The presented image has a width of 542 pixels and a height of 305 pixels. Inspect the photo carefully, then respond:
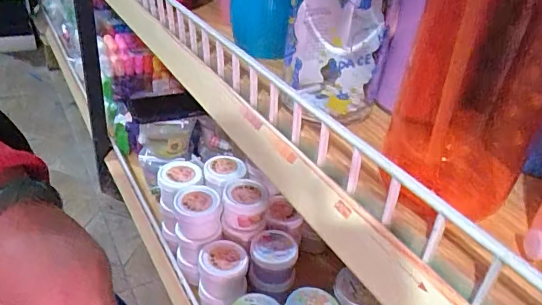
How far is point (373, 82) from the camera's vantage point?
0.333m

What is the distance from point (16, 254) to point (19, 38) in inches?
66.17

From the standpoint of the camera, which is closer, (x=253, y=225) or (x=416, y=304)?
(x=416, y=304)

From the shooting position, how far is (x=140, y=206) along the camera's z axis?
820mm

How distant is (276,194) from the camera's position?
697 mm

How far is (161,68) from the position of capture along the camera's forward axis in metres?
1.071

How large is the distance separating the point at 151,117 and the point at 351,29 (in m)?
0.508

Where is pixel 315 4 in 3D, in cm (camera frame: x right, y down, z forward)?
(3.3, -10.8, 33.3)

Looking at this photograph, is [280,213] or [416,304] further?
[280,213]

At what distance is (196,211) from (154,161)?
0.809 feet

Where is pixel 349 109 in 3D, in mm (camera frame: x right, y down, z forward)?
(57, -32, 334)

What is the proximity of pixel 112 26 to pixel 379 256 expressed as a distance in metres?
1.041

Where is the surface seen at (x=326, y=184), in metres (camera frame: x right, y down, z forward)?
(0.034, 0.020, 0.281)

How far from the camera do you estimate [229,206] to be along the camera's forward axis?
63.5 centimetres

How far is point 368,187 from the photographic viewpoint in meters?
0.276

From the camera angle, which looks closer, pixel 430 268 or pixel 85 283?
pixel 430 268

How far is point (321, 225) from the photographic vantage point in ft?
0.899

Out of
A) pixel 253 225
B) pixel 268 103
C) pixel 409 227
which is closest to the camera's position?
pixel 409 227

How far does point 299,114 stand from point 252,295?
0.325 meters

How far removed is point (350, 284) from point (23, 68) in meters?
1.534

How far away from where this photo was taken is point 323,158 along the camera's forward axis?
0.295m

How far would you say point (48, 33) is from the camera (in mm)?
1538

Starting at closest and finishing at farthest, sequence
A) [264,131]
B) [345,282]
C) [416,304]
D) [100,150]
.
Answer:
[416,304] < [264,131] < [345,282] < [100,150]
